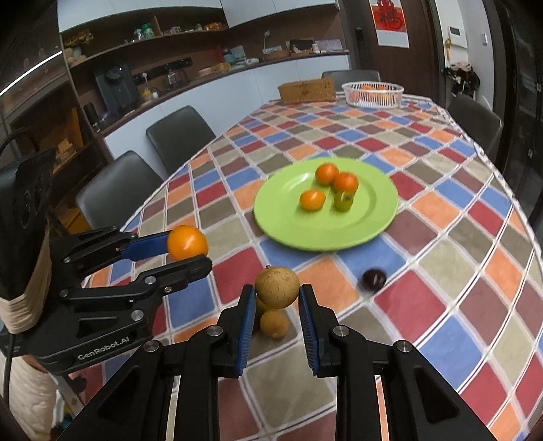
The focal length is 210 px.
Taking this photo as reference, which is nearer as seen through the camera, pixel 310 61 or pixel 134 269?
pixel 134 269

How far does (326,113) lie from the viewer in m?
0.69

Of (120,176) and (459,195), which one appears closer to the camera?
(459,195)

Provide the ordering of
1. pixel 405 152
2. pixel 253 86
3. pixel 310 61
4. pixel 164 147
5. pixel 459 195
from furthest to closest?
pixel 253 86
pixel 310 61
pixel 164 147
pixel 405 152
pixel 459 195

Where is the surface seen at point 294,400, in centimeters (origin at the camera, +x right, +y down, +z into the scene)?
(2.0, 16.3, 14.2)

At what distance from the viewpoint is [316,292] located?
0.734 ft

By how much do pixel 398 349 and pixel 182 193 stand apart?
51.3 centimetres

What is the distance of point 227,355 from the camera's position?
6.8 cm

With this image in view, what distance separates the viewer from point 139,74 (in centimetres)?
109.7

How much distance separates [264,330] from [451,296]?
0.21 meters

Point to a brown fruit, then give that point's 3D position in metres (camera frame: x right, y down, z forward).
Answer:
(277,286), at (0.003, 0.036, 0.113)

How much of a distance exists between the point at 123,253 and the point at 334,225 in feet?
0.82

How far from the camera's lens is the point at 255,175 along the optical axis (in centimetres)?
44.7

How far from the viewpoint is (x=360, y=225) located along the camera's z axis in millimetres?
261

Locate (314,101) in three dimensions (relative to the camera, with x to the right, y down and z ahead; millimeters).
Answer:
(192, -541, 852)

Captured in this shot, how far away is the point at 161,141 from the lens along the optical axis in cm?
96.5

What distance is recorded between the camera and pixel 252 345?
0.20m

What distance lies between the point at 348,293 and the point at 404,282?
0.07 m
